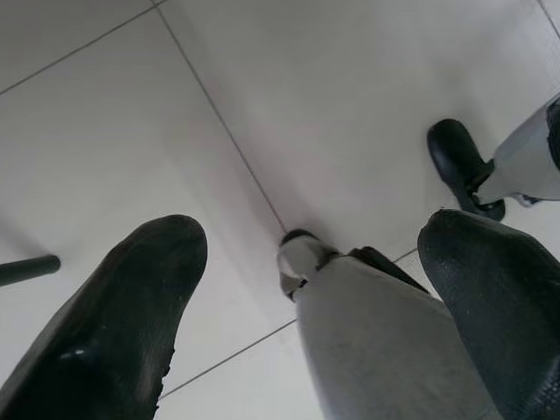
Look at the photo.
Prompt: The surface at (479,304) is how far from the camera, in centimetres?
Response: 8cm.

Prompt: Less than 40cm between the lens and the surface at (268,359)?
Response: Nope.

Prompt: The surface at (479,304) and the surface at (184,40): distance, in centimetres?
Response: 64cm.

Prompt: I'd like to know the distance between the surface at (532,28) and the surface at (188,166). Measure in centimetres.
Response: 64cm.

